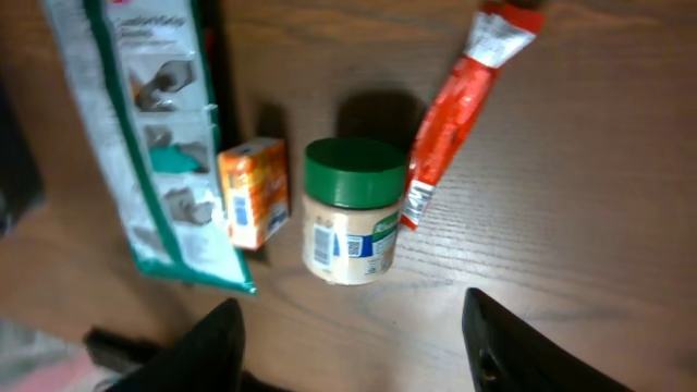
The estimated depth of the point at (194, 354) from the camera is 2.6 in.
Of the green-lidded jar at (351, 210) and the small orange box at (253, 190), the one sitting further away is the small orange box.
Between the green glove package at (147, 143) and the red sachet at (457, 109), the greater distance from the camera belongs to the green glove package.
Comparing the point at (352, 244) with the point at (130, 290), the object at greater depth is the point at (130, 290).
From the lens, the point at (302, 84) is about 10.1 in away.
